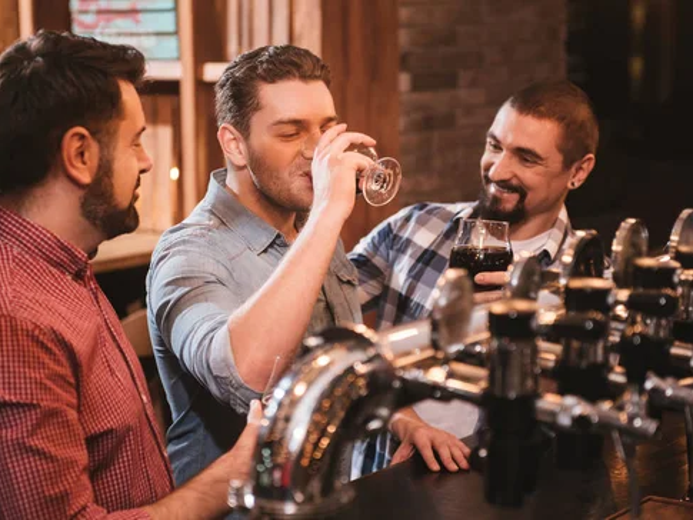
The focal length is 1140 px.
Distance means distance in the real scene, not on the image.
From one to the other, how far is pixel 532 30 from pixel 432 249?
6.98 feet

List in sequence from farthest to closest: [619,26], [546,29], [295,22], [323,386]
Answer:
[619,26] → [546,29] → [295,22] → [323,386]

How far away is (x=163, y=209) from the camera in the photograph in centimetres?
405

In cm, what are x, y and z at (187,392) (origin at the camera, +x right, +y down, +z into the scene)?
(-28, 23, 202)

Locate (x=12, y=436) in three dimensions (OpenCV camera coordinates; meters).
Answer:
(-0.40, 0.21, 1.35)

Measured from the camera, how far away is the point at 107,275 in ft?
12.7

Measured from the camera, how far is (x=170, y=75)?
3870 millimetres

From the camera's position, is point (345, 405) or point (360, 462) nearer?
point (345, 405)

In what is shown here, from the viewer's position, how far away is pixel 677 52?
9.96 meters

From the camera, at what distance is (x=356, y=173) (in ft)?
6.60

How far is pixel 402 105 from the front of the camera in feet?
13.0

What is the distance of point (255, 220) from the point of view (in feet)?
7.02

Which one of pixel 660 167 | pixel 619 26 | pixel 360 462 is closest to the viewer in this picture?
pixel 360 462

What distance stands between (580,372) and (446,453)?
2.90ft

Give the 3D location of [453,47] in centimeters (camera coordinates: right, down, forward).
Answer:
(39, -77, 417)

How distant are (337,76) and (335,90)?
50 mm

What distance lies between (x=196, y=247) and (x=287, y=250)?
16 centimetres

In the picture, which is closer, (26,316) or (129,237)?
(26,316)

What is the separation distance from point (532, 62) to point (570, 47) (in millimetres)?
3502

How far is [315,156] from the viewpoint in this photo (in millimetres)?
2031

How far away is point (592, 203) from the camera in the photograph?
16.4ft

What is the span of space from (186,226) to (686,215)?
108cm
